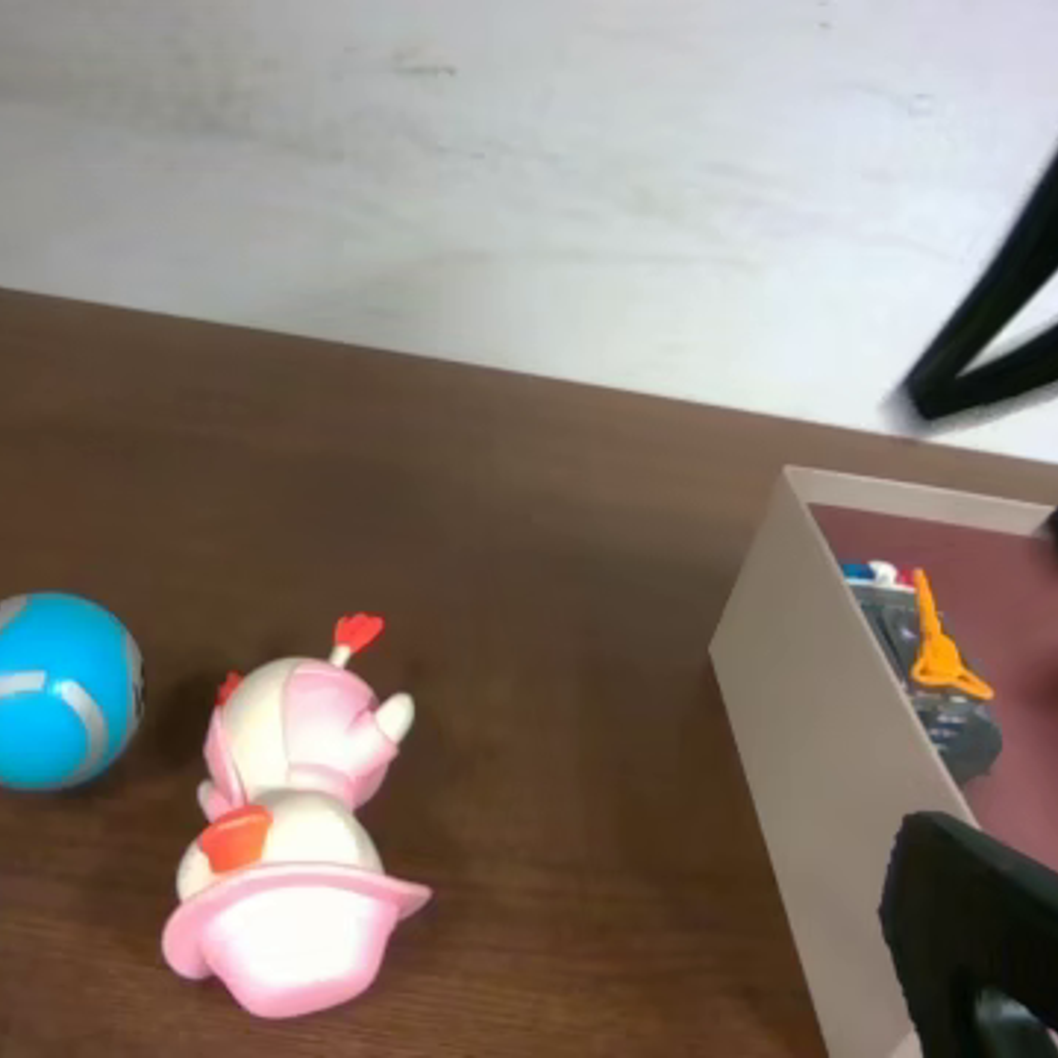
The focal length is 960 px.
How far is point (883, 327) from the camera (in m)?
0.604
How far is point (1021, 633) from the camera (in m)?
0.407
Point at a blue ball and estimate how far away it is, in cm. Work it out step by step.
Pixel: (42, 662)
Edges: (36, 595), (36, 789)
Span in the image = 789 − 595 = 194 px
True span ≈ 5.5 cm
Depth = focal length × true span / span in the image = 960 × 5.5 / 194 = 27.2 cm
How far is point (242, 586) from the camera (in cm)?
39.9
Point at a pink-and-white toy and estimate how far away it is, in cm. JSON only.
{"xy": [292, 909], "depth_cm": 22.7}
